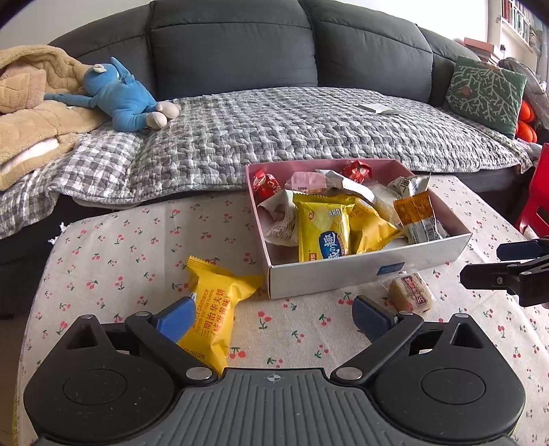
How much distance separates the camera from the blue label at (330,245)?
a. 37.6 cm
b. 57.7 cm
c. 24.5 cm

c

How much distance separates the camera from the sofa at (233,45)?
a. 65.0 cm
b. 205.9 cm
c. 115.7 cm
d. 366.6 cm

a

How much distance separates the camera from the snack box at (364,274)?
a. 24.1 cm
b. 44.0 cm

a

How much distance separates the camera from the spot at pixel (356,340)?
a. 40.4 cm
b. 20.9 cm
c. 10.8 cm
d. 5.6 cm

b

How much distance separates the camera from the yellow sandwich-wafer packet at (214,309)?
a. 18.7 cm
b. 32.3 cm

a

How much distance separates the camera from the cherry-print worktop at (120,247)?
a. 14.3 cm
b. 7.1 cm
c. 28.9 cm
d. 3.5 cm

c

